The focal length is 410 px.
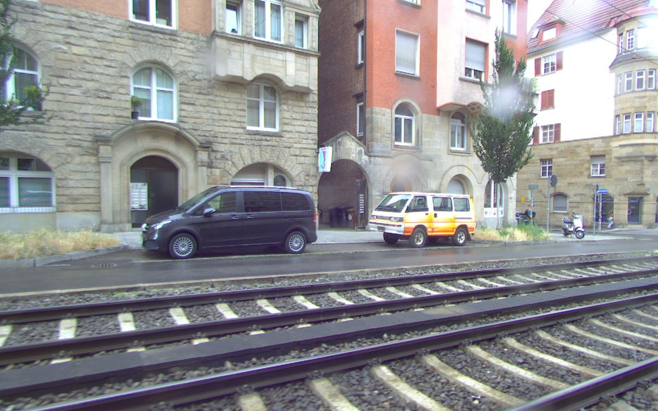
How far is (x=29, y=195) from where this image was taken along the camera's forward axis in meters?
13.1

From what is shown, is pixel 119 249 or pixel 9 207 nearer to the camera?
pixel 119 249

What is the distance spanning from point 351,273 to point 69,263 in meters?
6.41

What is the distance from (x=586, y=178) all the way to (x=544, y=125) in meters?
6.79

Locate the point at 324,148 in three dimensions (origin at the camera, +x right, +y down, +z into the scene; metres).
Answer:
(-0.19, -2.31, 17.19)

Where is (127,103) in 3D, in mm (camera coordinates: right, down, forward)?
(-6911, -3339, 14022)

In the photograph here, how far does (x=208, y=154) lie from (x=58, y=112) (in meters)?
4.79

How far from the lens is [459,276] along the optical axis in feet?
28.9

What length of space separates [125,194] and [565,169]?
37930 mm

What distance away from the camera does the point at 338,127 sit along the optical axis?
2152 cm

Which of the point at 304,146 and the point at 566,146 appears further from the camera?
the point at 566,146

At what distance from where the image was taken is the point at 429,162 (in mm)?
21219

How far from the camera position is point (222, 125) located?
51.3 feet

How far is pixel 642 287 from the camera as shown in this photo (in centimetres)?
828

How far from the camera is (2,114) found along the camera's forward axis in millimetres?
9887

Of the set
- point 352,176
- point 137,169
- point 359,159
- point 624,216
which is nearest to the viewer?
point 137,169

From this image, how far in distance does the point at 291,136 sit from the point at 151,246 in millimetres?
8337

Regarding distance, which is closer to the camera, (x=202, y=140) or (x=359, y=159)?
(x=202, y=140)

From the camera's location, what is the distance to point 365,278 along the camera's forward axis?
778 cm

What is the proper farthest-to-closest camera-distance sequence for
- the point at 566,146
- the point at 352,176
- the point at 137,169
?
the point at 566,146 > the point at 352,176 > the point at 137,169

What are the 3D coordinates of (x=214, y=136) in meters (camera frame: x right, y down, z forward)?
(-4.35, -2.53, 15.48)

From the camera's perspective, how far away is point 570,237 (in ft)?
63.5

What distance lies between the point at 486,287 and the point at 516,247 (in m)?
8.37
